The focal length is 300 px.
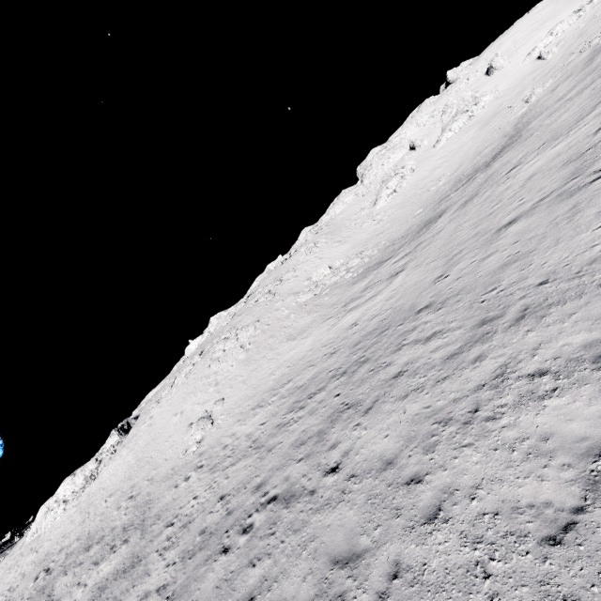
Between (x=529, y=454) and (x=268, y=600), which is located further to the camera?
(x=268, y=600)

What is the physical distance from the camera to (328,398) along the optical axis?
47.8 feet

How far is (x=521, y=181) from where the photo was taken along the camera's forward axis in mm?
19172

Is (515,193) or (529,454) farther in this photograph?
(515,193)

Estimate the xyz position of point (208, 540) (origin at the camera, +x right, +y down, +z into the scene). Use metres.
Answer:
(-3.79, 9.82, 12.30)

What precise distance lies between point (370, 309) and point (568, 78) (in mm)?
38287

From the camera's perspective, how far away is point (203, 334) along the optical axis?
54.9 metres

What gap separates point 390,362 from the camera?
12992 millimetres

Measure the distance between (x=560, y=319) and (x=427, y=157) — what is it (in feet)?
168

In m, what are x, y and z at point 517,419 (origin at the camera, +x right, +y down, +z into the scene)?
(4.87, 2.66, 6.73)

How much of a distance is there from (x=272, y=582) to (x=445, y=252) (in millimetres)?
18118

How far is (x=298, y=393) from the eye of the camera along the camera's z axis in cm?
1816

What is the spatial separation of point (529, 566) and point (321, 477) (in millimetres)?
6387

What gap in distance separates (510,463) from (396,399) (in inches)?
179

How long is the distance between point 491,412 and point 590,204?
10.5m

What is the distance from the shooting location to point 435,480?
690 centimetres

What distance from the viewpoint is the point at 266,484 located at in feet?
40.9

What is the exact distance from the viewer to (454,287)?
14227 millimetres

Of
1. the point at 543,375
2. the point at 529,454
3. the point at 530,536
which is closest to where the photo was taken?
the point at 530,536

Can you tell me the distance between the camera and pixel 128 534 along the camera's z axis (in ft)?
62.8

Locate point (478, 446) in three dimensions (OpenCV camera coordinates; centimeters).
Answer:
(405, 332, 684)

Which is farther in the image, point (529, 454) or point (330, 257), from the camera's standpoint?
point (330, 257)

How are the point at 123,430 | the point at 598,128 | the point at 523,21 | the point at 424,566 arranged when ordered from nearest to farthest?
the point at 424,566, the point at 598,128, the point at 123,430, the point at 523,21
